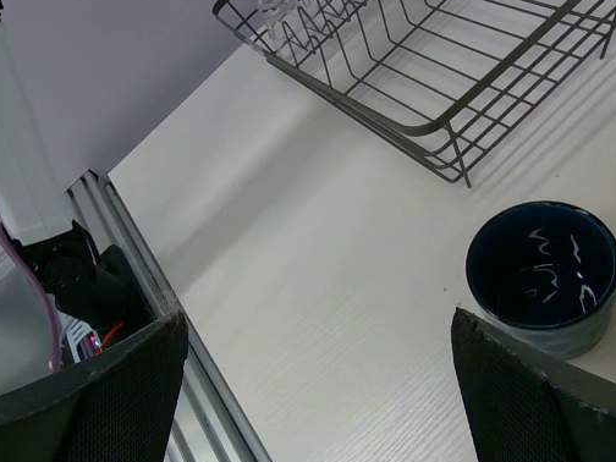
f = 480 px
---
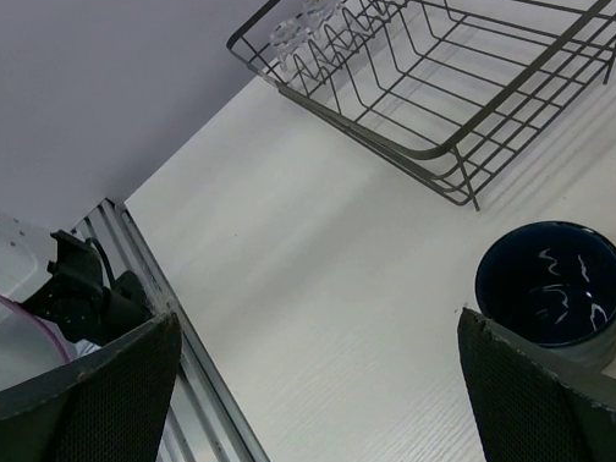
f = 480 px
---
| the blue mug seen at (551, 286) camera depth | 344 mm |
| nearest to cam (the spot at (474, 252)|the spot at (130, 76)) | the spot at (474, 252) |
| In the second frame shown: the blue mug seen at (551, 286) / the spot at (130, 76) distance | 670 mm |
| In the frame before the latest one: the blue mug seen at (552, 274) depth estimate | 346 mm |
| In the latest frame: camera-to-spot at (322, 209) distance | 545 mm |
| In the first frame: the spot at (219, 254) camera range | 551 mm |
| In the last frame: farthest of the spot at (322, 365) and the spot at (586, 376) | the spot at (322, 365) |
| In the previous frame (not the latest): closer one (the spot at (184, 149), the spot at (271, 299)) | the spot at (271, 299) |
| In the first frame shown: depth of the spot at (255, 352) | 457 mm |
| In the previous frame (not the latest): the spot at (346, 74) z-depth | 600 mm |
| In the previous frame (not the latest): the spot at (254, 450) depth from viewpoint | 407 mm |
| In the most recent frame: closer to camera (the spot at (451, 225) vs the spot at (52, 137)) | the spot at (451, 225) |
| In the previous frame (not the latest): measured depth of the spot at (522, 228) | 319 mm |
